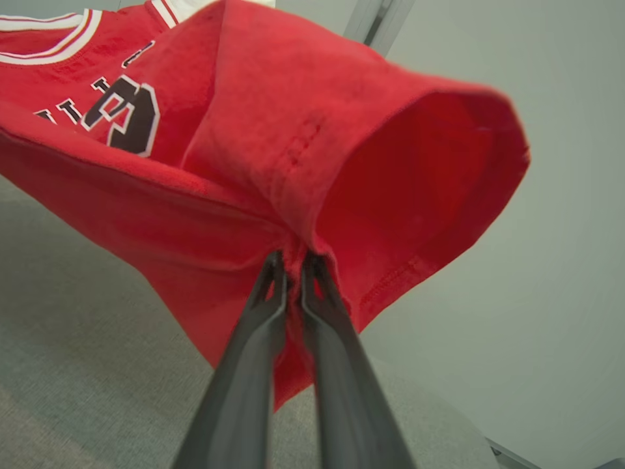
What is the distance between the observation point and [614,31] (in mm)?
370

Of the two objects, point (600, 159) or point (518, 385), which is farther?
point (518, 385)

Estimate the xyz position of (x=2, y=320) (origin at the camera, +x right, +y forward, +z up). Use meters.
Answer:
(-0.275, 0.251, -0.077)

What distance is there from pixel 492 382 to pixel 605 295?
24.8cm

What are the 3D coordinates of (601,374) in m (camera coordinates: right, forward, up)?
(0.502, 0.579, -0.243)

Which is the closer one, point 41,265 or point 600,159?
point 41,265

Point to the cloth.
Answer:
[257, 130]

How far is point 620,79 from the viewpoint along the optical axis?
0.39m

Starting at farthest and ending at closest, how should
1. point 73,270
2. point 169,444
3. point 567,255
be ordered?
point 567,255 > point 73,270 > point 169,444

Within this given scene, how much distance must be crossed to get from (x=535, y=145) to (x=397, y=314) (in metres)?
0.34

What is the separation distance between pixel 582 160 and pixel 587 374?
0.39 meters

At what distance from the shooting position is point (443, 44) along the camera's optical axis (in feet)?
1.33

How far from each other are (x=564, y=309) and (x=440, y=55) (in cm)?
43.8

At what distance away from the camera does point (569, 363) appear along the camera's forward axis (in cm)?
58.2

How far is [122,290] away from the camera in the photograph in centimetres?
34.0

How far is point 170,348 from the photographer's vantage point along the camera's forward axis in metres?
0.31

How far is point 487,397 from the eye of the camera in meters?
0.65

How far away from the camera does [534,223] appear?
1.610 ft
